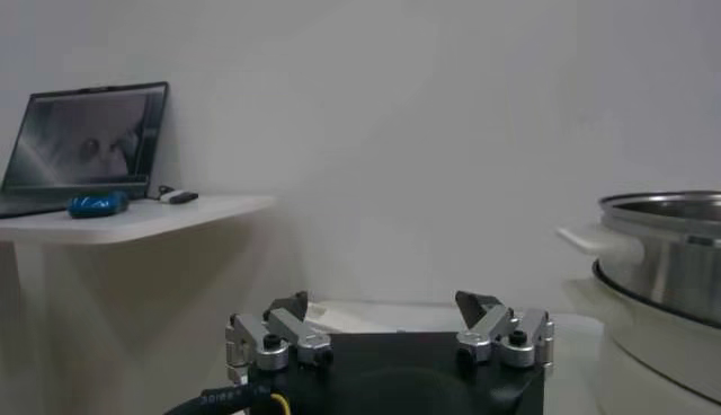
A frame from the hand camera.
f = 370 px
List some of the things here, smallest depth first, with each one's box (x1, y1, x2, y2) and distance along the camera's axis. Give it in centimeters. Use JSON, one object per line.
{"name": "silver steamer pot", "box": [558, 191, 721, 405], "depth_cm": 28.7}
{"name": "white plastic object", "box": [557, 223, 644, 265], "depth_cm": 32.3}
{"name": "blue computer mouse", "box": [68, 192, 128, 219], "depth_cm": 45.0}
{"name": "black laptop", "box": [0, 82, 169, 218], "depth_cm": 75.3}

